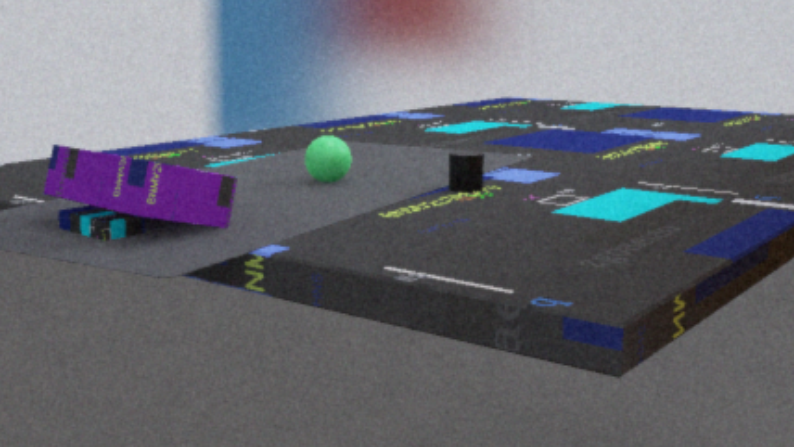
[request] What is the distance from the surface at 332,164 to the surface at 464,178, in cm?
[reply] 12.0 centimeters
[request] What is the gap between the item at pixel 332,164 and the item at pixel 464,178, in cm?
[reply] 9.1 centimeters
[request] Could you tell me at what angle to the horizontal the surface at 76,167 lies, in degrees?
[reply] 75°
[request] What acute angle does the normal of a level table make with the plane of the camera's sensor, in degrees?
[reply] 12°
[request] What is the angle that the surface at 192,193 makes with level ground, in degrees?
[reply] 90°
